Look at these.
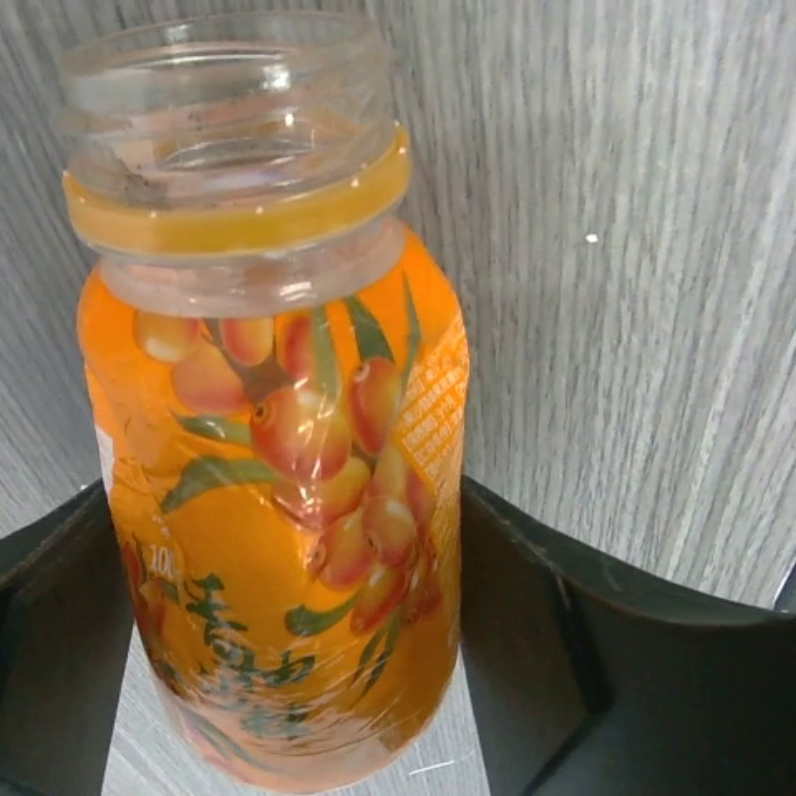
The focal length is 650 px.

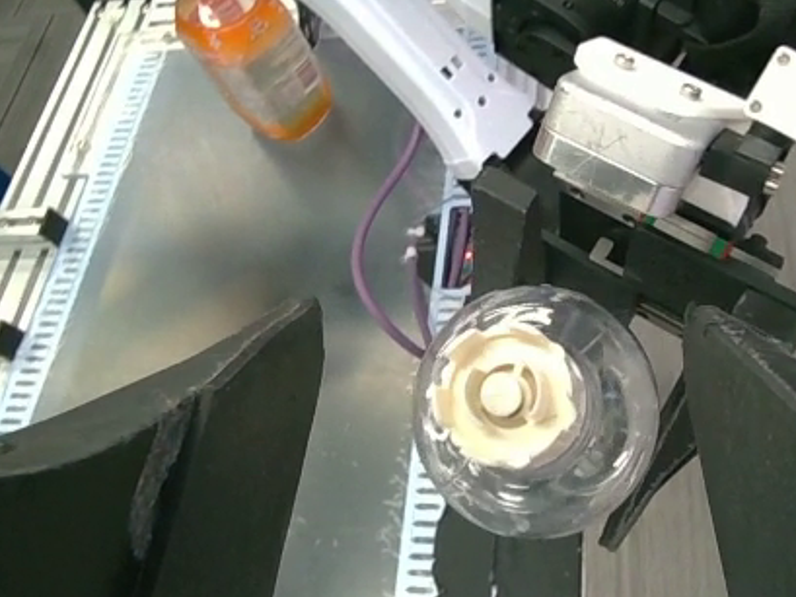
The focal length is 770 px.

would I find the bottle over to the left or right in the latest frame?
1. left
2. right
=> 2
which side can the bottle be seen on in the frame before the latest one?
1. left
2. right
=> 1
